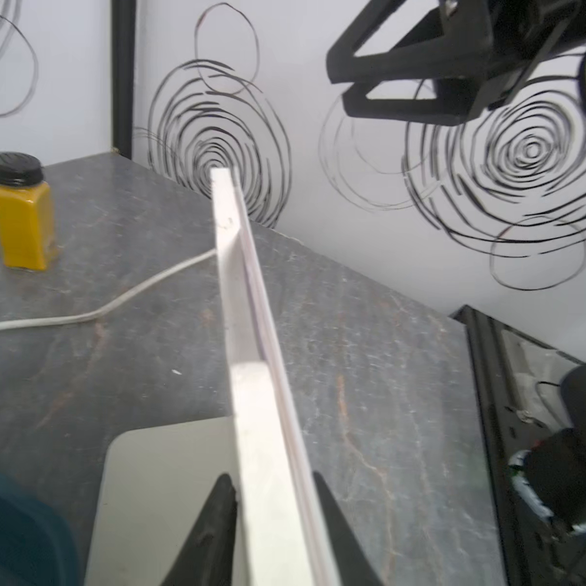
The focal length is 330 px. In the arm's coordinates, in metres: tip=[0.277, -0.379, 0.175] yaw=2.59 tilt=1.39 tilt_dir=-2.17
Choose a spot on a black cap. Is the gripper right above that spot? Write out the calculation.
Black cap: pixel (15, 169)
Where the gripper would land: (268, 481)
Gap right in the picture ≈ -0.222 m
Gap up in the picture ≈ 0.257 m
Picture right, in the arm's axes = (cos(yaw), sin(yaw)) = (cos(2.59), sin(2.59)) = (-0.852, 0.524)
Picture up, in the arm's axes = (-sin(yaw), cos(yaw)) = (-0.524, -0.852)
Move = gap right × picture right + gap up × picture up = -0.222 × (-0.852, 0.524) + 0.257 × (-0.524, -0.852) = (0.054, -0.335) m
Target = tip + move = (0.277, -0.379) + (0.054, -0.335) = (0.331, -0.714) m
Length of the move = √(0.054² + (-0.335)²) = 0.339 m
Lined up (within 0.02 m)? 0.339 ≥ 0.02, so no
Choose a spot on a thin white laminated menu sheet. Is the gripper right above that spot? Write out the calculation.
Thin white laminated menu sheet: pixel (289, 554)
Where the gripper would land: (268, 481)
Gap right in the picture ≈ -0.003 m
Gap up in the picture ≈ -0.024 m
Picture right, in the arm's axes = (cos(yaw), sin(yaw)) = (cos(2.59), sin(2.59)) = (-0.852, 0.524)
Picture up, in the arm's axes = (-sin(yaw), cos(yaw)) = (-0.524, -0.852)
Move = gap right × picture right + gap up × picture up = -0.003 × (-0.852, 0.524) + (-0.024) × (-0.524, -0.852) = (0.015, 0.019) m
Target = tip + move = (0.277, -0.379) + (0.015, 0.019) = (0.292, -0.360) m
Length of the move = √(0.015² + 0.019²) = 0.024 m
Lined up (within 0.02 m)? 0.024 ≥ 0.02, so no
